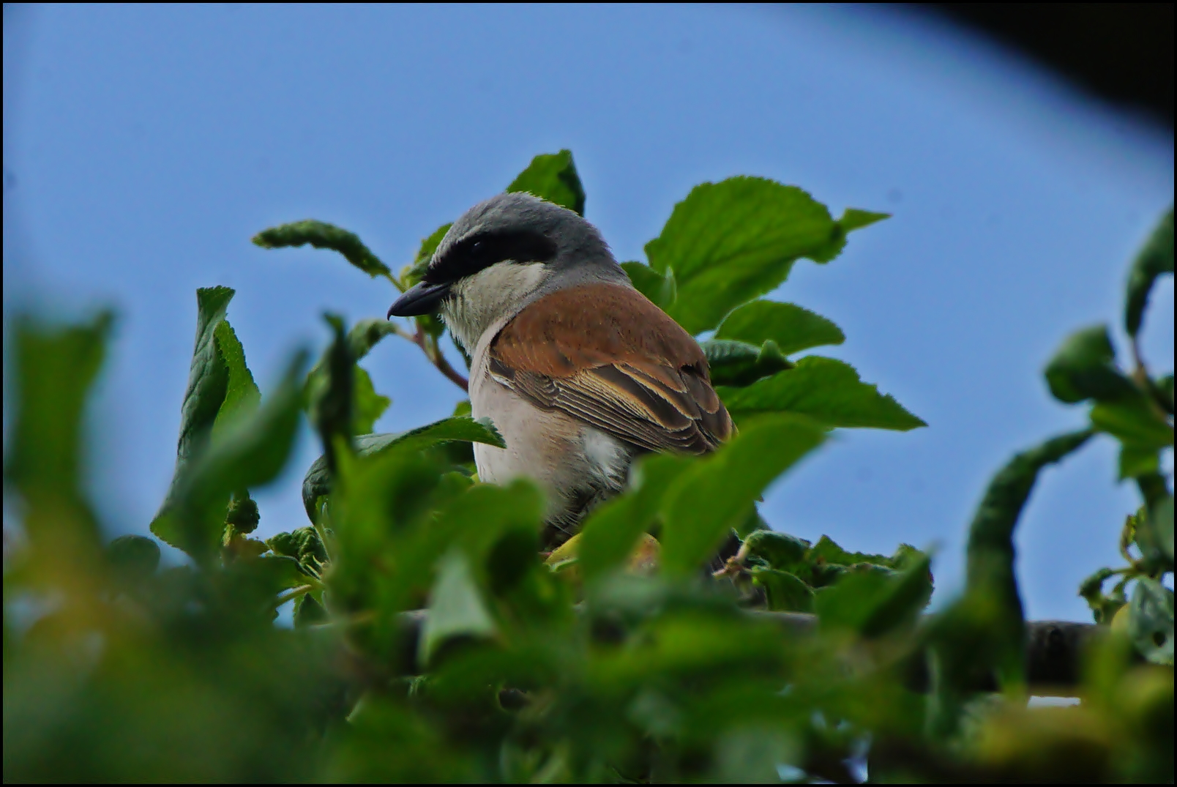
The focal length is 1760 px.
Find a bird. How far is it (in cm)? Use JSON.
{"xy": [565, 356], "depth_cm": 54.4}
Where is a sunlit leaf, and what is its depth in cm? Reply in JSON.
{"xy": [741, 245], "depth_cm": 41.6}
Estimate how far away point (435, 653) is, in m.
0.250
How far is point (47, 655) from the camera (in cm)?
23.7
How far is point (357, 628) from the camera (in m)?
0.253
